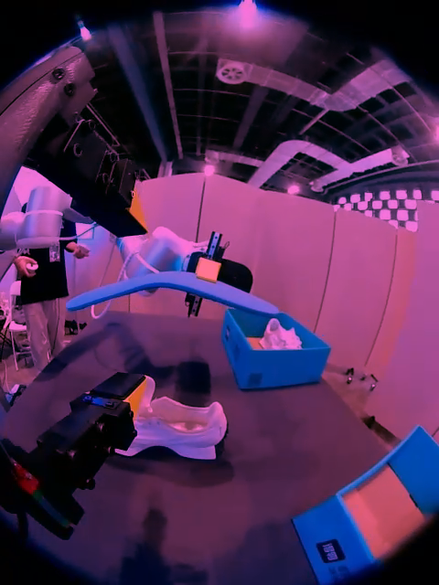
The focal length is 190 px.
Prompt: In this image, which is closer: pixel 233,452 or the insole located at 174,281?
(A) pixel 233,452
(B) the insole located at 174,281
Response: B

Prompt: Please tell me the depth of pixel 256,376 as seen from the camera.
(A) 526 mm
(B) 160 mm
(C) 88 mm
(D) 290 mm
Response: A

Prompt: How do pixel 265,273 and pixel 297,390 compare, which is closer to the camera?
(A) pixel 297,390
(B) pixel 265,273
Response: A

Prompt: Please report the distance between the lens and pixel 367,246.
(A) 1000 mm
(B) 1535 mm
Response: B

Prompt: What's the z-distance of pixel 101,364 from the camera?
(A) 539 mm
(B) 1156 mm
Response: A

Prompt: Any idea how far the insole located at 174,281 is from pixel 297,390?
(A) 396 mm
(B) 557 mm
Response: B

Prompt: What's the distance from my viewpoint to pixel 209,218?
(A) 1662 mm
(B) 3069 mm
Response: A

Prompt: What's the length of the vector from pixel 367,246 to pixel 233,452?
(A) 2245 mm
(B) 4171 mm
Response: A

